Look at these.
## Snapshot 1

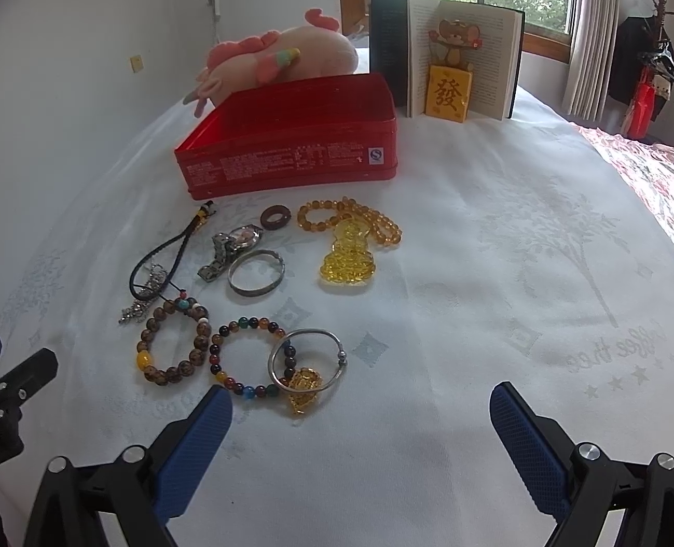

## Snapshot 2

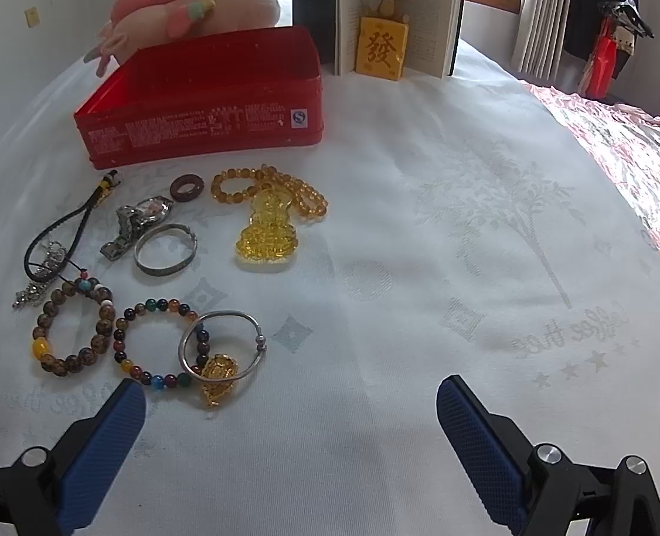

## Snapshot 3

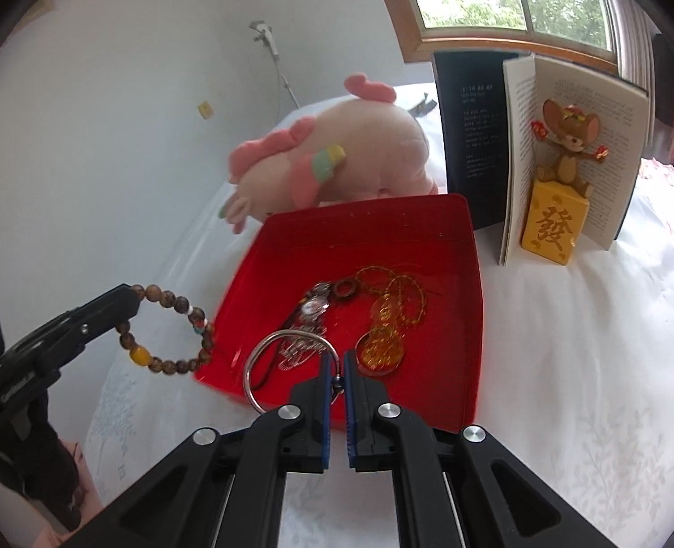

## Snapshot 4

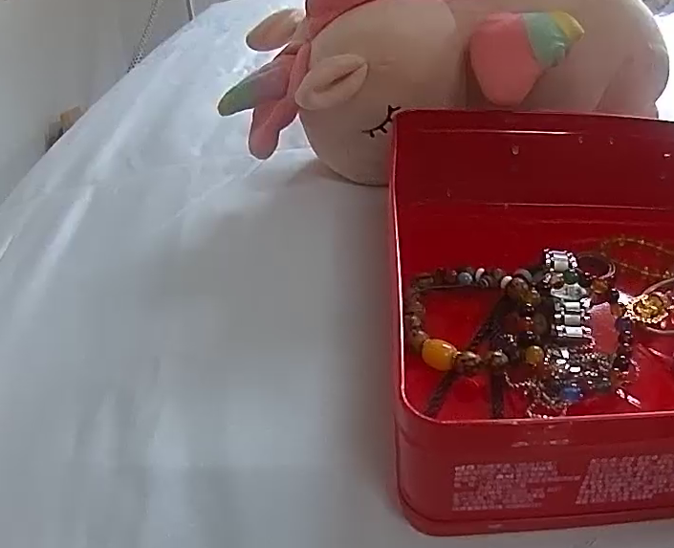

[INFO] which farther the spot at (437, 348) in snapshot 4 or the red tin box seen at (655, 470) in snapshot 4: the spot at (437, 348) in snapshot 4
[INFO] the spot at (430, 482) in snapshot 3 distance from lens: 0.05 m
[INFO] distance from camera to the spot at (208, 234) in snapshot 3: 0.54 m
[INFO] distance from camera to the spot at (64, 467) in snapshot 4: 0.25 m
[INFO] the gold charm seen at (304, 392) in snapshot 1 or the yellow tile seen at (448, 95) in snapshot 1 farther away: the yellow tile
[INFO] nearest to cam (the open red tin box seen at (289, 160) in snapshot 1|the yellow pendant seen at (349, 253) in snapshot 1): the yellow pendant
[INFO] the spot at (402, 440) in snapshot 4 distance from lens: 0.18 m
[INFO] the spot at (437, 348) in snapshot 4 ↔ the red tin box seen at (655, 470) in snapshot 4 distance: 0.11 m
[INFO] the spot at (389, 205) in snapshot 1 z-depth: 0.30 m
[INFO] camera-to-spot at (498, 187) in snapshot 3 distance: 0.27 m
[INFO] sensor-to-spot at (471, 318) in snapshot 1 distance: 0.20 m
